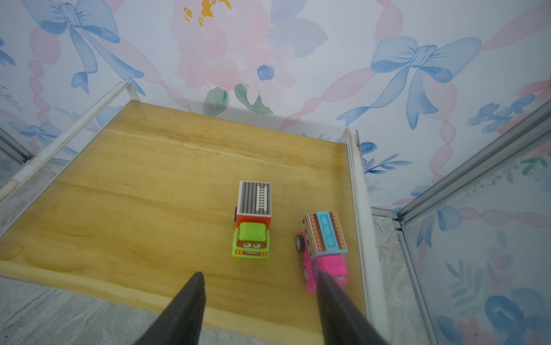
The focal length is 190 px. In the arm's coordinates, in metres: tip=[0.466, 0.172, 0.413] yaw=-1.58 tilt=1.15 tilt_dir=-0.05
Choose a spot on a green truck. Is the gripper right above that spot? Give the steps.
Green truck: at (252, 227)
Going straight down, the gripper lands at: (250, 302)
Error right in the picture: about -0.001 m
Error up in the picture: about 0.041 m
Picture right, in the arm's axes = (cos(yaw), sin(yaw)) = (cos(-1.58), sin(-1.58)) = (-0.009, -1.000)
Picture up, in the arm's axes = (-sin(yaw), cos(yaw)) = (1.000, -0.009)
Move = error right * picture right + error up * picture up = -0.001 * (-0.009, -1.000) + 0.041 * (1.000, -0.009) = (0.041, 0.001) m
Target = tip + move = (0.466, 0.172) + (0.041, 0.001) = (0.507, 0.173) m
Distance to move = sqrt(0.041^2 + 0.001^2) = 0.041 m
Lined up (within 0.02 m)? 0.041 >= 0.02, so no
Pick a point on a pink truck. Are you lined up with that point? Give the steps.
Pink truck: at (323, 245)
Going straight down, the gripper lands at: (250, 302)
Error right in the picture: about 0.050 m
Error up in the picture: about 0.028 m
Picture right, in the arm's axes = (cos(yaw), sin(yaw)) = (cos(-1.58), sin(-1.58)) = (-0.009, -1.000)
Picture up, in the arm's axes = (-sin(yaw), cos(yaw)) = (1.000, -0.009)
Move = error right * picture right + error up * picture up = 0.050 * (-0.009, -1.000) + 0.028 * (1.000, -0.009) = (0.028, -0.050) m
Target = tip + move = (0.466, 0.172) + (0.028, -0.050) = (0.494, 0.122) m
Distance to move = sqrt(0.028^2 + (-0.050)^2) = 0.057 m
Lined up (within 0.02 m)? 0.057 >= 0.02, so no
